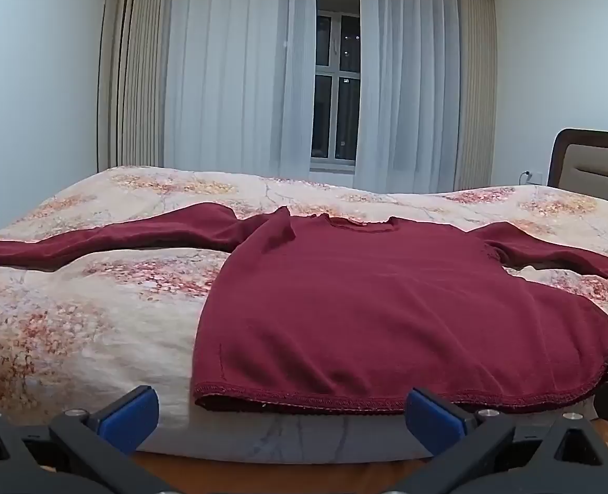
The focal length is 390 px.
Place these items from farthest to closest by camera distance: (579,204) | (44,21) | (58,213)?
(44,21) → (579,204) → (58,213)

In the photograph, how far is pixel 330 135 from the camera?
3.71 m

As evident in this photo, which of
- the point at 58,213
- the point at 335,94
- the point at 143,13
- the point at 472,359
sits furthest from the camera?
the point at 335,94

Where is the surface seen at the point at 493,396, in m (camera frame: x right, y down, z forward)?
(0.138, 0.103, 0.238)

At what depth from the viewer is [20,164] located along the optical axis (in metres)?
1.64

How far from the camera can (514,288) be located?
0.37 meters

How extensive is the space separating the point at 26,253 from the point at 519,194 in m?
1.23

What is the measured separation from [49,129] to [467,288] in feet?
7.98

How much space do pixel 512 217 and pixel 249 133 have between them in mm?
2312

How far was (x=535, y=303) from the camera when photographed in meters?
0.34

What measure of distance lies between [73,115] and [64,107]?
13.8 cm

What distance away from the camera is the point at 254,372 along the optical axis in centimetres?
24.3

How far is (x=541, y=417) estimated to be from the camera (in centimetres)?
23.6

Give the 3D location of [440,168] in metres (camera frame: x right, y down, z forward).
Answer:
(1.156, -0.686, 3.096)

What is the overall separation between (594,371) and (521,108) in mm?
3036

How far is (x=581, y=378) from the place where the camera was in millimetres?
244

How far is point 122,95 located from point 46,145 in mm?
916

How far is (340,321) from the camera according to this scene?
29.4 centimetres

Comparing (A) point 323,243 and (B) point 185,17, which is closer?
(A) point 323,243

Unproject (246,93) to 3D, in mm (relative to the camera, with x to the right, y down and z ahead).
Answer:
(-428, -1198, 2800)

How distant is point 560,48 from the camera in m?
1.98

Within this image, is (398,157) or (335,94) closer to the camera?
(398,157)
